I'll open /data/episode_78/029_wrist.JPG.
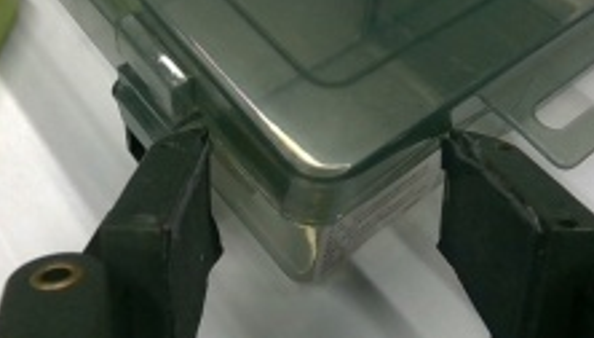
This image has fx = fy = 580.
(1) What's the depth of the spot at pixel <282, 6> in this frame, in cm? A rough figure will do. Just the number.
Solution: 10
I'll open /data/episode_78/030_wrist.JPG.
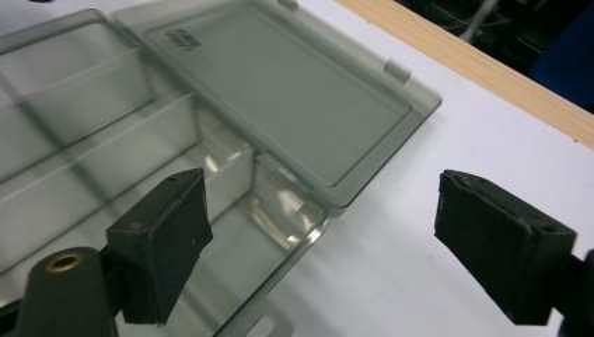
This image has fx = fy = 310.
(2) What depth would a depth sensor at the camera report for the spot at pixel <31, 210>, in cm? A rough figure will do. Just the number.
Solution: 13
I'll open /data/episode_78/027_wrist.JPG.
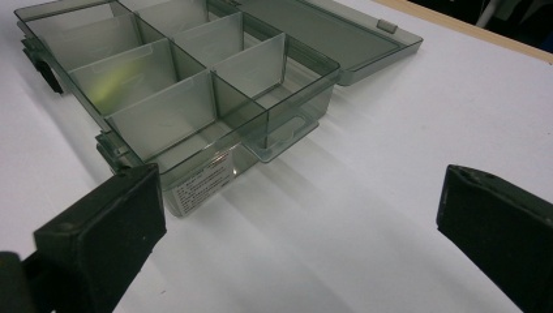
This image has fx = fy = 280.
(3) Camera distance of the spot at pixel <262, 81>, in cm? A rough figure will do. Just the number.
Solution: 21
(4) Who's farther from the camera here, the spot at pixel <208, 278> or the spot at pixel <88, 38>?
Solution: spot at pixel <88, 38>
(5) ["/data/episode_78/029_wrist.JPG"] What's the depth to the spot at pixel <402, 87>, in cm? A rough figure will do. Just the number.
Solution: 9
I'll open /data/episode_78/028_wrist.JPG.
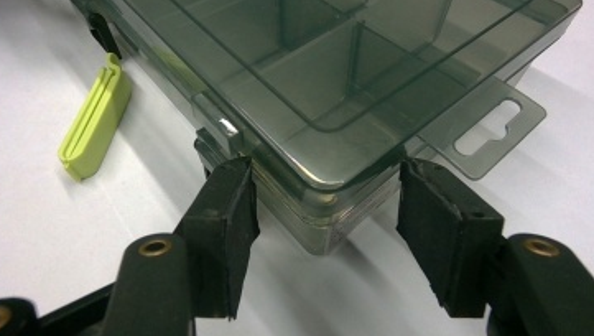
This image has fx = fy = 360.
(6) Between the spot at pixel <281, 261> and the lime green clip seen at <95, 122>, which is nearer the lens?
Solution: spot at pixel <281, 261>
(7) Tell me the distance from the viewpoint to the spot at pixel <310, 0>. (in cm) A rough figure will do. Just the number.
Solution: 14
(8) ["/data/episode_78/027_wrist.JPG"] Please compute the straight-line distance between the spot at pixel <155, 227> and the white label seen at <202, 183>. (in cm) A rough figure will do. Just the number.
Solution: 6
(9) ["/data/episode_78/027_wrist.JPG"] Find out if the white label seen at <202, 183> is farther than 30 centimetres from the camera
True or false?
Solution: false
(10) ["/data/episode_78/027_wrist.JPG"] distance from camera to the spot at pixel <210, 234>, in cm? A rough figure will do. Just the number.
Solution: 15
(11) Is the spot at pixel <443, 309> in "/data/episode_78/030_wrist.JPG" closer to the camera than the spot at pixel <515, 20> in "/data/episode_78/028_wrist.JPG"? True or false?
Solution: false
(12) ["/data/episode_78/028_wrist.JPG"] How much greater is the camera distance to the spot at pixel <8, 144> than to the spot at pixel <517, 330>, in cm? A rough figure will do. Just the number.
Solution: 9
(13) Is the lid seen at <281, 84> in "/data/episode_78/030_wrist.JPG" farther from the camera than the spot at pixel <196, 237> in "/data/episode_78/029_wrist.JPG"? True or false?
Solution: true
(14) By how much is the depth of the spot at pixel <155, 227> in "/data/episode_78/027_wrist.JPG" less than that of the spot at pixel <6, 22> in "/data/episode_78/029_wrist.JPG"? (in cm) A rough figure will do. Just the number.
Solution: 8
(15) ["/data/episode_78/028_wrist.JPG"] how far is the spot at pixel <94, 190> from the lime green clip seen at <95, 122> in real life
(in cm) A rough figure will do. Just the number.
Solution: 3
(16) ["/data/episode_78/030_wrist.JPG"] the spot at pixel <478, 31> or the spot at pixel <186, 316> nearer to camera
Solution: spot at pixel <186, 316>
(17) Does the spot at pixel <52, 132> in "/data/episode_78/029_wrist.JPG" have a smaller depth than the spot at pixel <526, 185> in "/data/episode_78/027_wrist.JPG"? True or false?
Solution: true
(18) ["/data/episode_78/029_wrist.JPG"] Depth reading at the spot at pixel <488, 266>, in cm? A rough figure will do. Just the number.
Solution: 8
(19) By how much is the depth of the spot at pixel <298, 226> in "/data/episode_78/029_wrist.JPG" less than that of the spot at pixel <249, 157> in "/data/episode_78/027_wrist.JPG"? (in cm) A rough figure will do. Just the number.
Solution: 7
